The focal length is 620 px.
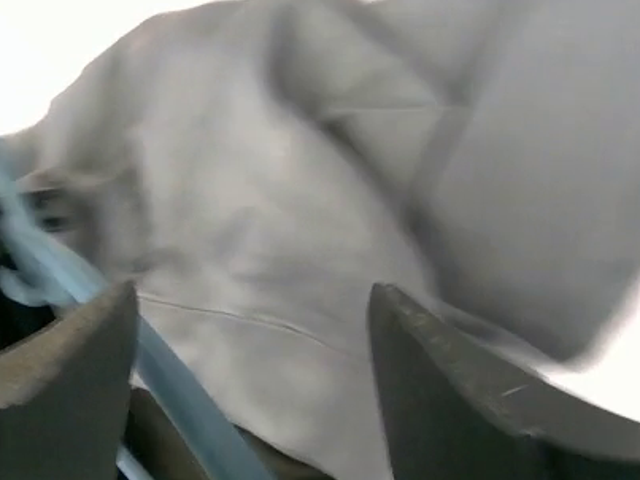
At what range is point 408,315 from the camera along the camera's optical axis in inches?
4.83

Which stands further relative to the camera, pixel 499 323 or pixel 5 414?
pixel 499 323

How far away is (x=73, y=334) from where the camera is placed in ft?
0.334

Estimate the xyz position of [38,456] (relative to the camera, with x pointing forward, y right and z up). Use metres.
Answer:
(0.079, -0.040, -0.030)

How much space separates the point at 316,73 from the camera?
341 millimetres

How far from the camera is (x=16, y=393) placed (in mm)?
76

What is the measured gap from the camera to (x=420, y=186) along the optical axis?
12.57 inches

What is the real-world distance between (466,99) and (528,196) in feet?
0.194

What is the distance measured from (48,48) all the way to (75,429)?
0.485 metres

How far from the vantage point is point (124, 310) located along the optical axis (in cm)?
12.4

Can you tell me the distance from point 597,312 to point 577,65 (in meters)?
0.115

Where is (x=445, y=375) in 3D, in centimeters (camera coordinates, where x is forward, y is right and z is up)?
(9.2, 1.9, -2.0)

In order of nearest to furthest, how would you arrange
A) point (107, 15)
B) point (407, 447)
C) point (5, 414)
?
point (5, 414) → point (407, 447) → point (107, 15)

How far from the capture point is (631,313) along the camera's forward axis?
0.281 m

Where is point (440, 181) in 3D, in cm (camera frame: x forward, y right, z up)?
(31.5, 6.0, 3.0)

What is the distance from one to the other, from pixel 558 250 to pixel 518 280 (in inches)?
0.86

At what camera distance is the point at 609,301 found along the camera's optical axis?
28.1 cm

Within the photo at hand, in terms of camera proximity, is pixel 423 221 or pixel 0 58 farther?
pixel 0 58

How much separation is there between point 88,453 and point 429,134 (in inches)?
10.12

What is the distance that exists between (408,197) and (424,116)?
0.137ft

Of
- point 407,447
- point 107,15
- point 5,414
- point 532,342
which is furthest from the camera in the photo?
point 107,15

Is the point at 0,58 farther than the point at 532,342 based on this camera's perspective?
Yes

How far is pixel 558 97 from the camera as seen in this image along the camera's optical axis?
0.299 meters
